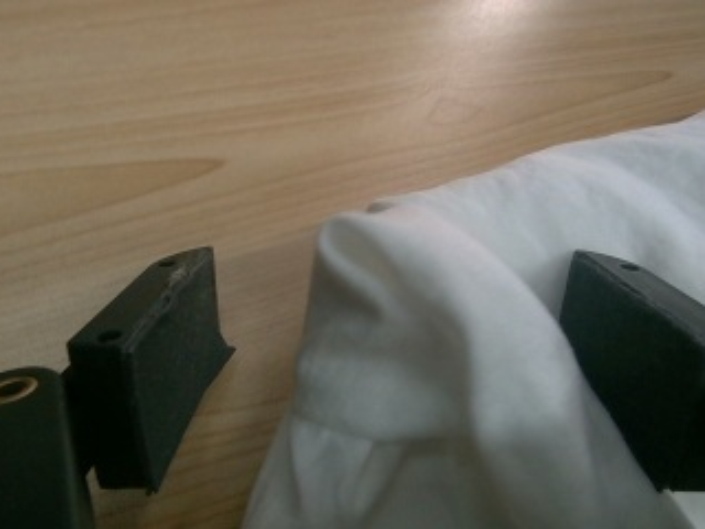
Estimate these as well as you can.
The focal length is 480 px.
- deeper object, the cloth at [450, 364] vs the spot at pixel [417, 131]: The spot at pixel [417, 131].
- Euclidean the cloth at [450, 364]–the spot at pixel [417, 131]: 8.3 centimetres.
- the spot at pixel [234, 494] depth (from camera): 9.1 centimetres.
- estimated 3D distance, the spot at pixel [393, 186] to the spot at pixel [135, 217]: 6.7 centimetres.
